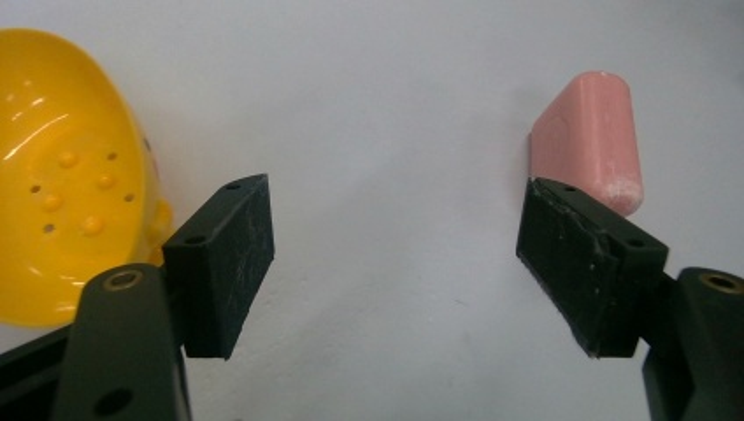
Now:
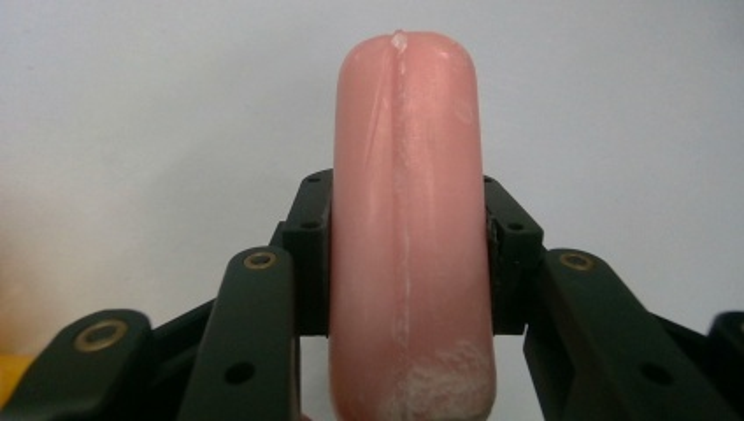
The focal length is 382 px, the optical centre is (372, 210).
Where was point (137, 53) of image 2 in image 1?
[261, 23]
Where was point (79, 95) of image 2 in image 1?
[215, 46]
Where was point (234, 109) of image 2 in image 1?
[334, 70]
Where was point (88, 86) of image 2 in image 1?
[223, 41]
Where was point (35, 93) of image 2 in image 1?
[183, 41]
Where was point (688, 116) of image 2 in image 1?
[693, 118]
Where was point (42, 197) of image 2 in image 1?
[182, 112]
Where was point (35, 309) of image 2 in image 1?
[171, 190]
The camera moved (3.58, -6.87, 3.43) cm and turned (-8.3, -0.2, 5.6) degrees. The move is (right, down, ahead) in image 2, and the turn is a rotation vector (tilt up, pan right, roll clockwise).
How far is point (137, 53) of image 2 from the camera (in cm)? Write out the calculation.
In image 1: (261, 23)
Lens distortion: small
With the camera's turn undone = (261, 23) rotated by (8.3, 0.2, -5.6) degrees = (231, -38)
Shift in x = 231 - 137 = 94 px
Pixels from centre = 231 - 372 = -141 px
Depth = (focal length · move right - pixels from centre · move ahead) / shift = (382 · 3.58 - (-141) · 3.43) / 94 = (1367.56 - (-483.63)) / 94 = 1851.19 / 94 = 19.7 cm
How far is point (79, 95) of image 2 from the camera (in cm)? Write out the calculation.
In image 1: (215, 46)
Lens distortion: small
With the camera's turn undone = (215, 46) rotated by (8.3, 0.2, -5.6) degrees = (186, -6)
Shift in x = 186 - 79 = 107 px
Pixels from centre = 186 - 372 = -186 px
Depth = (focal length · move right - pixels from centre · move ahead) / shift = (382 · 3.58 - (-186) · 3.43) / 107 = (1367.56 - (-637.98)) / 107 = 2005.54 / 107 = 18.7 cm
